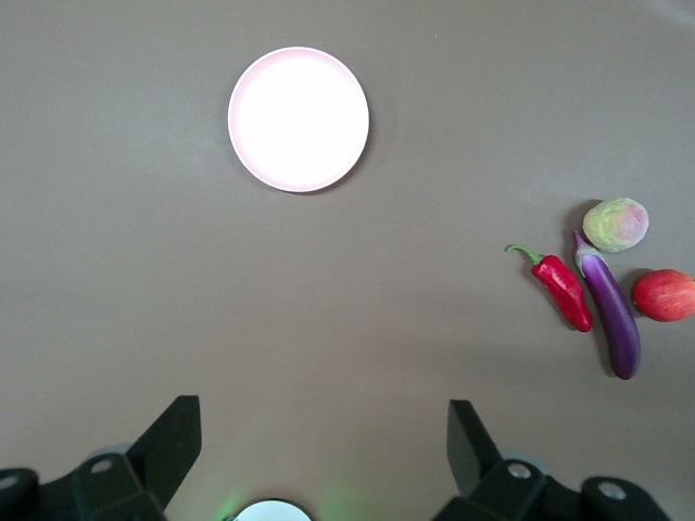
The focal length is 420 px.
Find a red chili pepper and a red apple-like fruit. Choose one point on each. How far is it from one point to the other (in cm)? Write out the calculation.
Red chili pepper: at (563, 284), depth ≈ 61.5 cm
Red apple-like fruit: at (665, 292), depth ≈ 59.2 cm
Gap in the image plane ≈ 13.5 cm
Depth gap = 61.5 - 59.2 = 2.3 cm
Straight-line distance = √(gap in the image plane² + depth gap²) = √(13.5² + 2.3²) = 13.7 cm
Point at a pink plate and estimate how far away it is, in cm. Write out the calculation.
Location: (298, 103)
Edges: (248, 68), (349, 170)
Apparent span = √((349 - 248)² + (170 - 68)²) = 144 px
Physical span ≈ 19.8 cm
Depth = focal length · physical span / apparent span = 420 · 19.8 / 144 = 57.8 cm
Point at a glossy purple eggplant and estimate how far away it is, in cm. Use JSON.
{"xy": [616, 317], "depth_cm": 62.0}
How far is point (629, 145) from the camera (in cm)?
62.2
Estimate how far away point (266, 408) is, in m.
0.673
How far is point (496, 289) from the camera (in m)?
0.650
